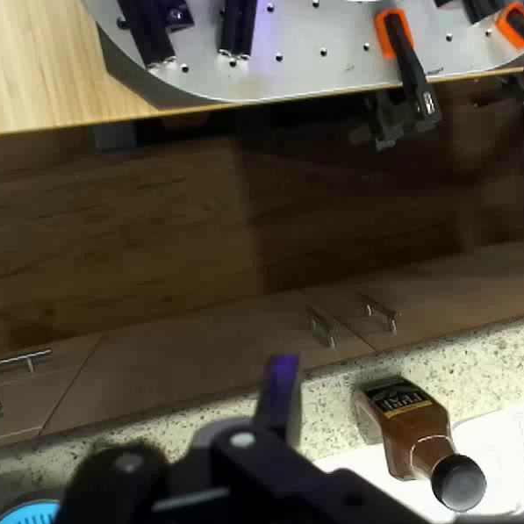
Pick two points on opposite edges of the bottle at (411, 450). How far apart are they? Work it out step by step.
True size ≈ 6.6 cm
Opposite edges: (387, 465), (450, 428)
Size in the image = √((450 − 387)² + (465 − 428)²) = 73 px
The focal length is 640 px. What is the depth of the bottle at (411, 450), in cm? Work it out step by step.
Distance from the camera = focal length × true size / size in the image = 640 × 6.6 / 73 = 57.9 cm
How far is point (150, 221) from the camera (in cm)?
143.4
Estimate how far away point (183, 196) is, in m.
1.441
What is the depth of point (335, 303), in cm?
111.4
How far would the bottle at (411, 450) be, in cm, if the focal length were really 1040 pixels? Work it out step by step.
Distance from the camera = focal length × true size / size in the image = 1040 × 6.6 / 73 = 94.0 cm
